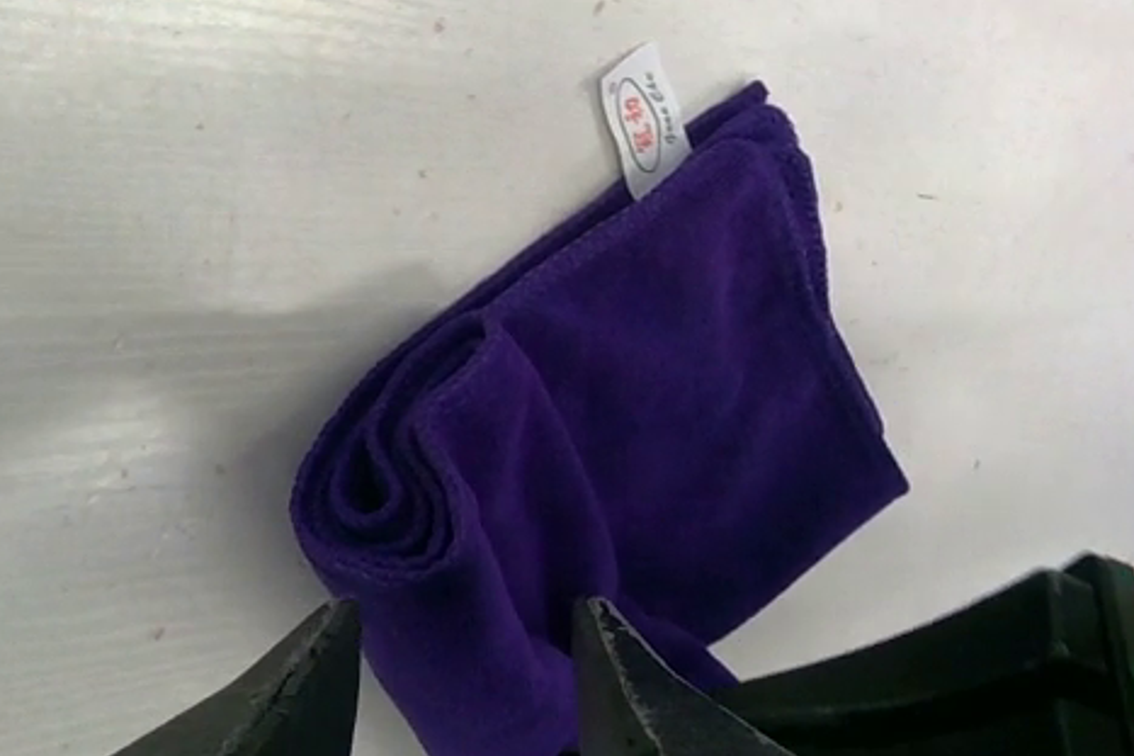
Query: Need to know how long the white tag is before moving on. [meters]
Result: 0.033 m.
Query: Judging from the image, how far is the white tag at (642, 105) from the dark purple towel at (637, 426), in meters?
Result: 0.083 m.
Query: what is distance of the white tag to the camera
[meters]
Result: 0.240 m.
